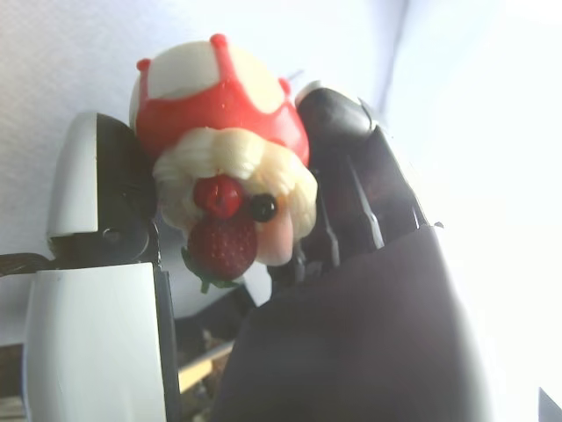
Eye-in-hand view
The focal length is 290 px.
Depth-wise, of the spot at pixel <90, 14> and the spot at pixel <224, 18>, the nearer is the spot at pixel <90, 14>.
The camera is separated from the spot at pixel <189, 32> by 17.4 cm.
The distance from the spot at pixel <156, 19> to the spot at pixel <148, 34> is 0.9 cm.
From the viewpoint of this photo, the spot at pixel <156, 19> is 15.7 cm away.
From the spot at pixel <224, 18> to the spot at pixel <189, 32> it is 2.4 cm.
